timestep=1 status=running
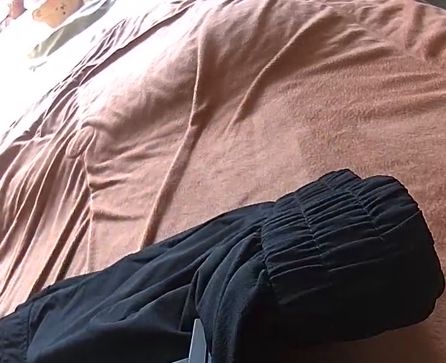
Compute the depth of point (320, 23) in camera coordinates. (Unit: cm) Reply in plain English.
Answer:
That's 42 centimeters.
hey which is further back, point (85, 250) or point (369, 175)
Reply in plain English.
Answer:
It would be point (85, 250).
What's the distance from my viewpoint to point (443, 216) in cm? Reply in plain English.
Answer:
Estimated at 22 centimeters.
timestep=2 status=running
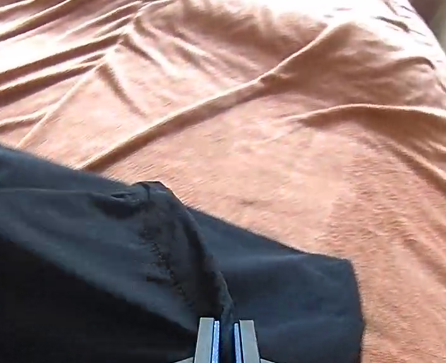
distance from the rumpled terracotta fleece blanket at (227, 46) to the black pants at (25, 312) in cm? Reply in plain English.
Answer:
I'd say 29 centimeters.
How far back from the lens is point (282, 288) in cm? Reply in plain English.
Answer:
That's 17 centimeters.
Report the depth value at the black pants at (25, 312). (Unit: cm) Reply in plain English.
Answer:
About 13 centimeters.
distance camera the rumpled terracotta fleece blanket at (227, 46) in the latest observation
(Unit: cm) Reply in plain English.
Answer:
Approximately 35 centimeters.
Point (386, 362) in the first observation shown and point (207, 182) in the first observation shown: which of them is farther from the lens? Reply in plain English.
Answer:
That's point (207, 182) in the first observation shown.
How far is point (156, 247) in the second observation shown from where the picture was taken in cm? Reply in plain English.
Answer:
That's 16 centimeters.
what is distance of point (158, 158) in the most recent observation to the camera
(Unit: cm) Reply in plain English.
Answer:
25 centimeters from the camera.
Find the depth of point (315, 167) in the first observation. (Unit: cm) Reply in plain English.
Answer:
It's roughly 30 centimeters from the lens.
